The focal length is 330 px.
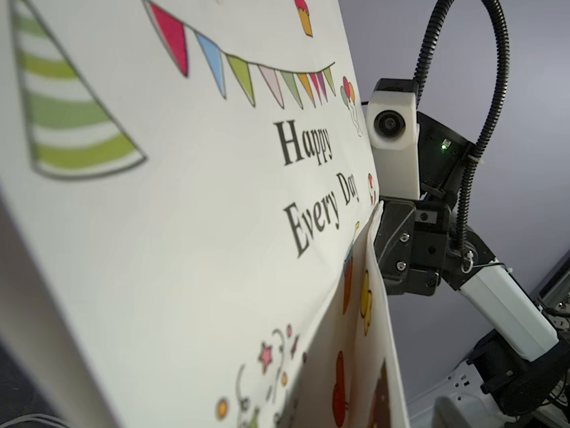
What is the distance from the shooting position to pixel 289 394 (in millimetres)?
80

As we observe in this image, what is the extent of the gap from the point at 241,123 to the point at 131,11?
1.15 inches

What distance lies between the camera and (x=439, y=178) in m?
0.28

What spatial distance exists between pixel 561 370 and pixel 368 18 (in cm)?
62.0

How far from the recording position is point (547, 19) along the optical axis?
53.1cm

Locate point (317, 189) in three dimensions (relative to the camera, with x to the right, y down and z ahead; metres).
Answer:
(0.013, -0.008, 0.123)

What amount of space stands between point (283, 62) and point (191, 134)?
0.06 meters

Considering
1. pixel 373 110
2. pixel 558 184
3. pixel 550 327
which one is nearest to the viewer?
pixel 373 110

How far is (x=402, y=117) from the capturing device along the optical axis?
196 mm

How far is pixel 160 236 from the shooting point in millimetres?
58

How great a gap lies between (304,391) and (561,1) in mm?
757

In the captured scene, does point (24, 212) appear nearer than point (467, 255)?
Yes

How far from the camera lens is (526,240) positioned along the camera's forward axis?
0.62 m

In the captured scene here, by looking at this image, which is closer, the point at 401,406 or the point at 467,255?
the point at 401,406

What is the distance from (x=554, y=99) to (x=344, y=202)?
655 mm

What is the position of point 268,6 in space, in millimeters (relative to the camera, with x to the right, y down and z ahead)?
(-4, -66, 118)

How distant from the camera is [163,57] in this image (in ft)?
0.23

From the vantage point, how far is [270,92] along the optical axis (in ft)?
0.34

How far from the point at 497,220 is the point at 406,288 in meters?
0.53

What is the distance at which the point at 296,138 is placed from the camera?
11.4 cm

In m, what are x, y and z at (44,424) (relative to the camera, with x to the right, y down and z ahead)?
(-0.305, 0.257, 0.484)

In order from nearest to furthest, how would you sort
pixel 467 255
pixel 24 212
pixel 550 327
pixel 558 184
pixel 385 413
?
pixel 24 212
pixel 385 413
pixel 467 255
pixel 550 327
pixel 558 184

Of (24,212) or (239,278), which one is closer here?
(24,212)
